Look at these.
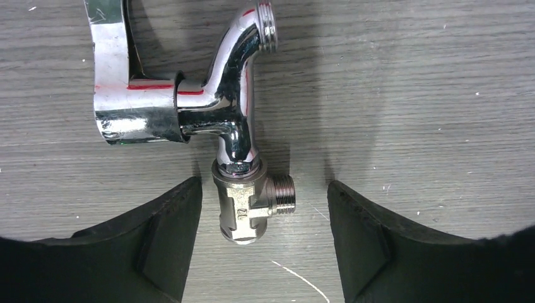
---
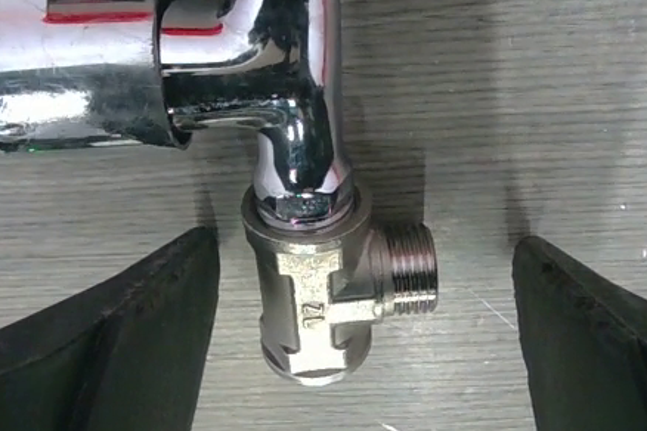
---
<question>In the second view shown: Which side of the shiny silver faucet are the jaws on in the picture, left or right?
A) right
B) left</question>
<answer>A)</answer>
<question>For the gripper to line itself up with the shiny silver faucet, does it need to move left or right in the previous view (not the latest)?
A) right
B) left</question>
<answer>B)</answer>
